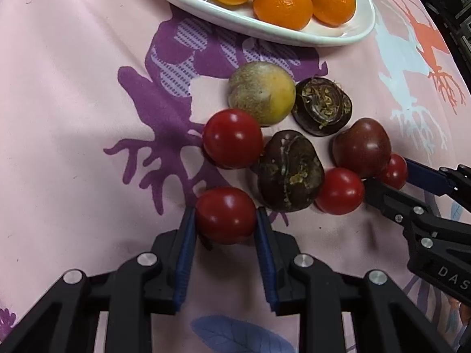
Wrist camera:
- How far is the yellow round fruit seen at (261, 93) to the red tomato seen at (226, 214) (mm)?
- 66 mm.
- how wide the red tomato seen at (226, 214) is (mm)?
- 28 mm.
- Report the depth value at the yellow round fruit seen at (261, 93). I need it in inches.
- 5.1 in.
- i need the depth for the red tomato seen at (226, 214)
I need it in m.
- 0.108 m.
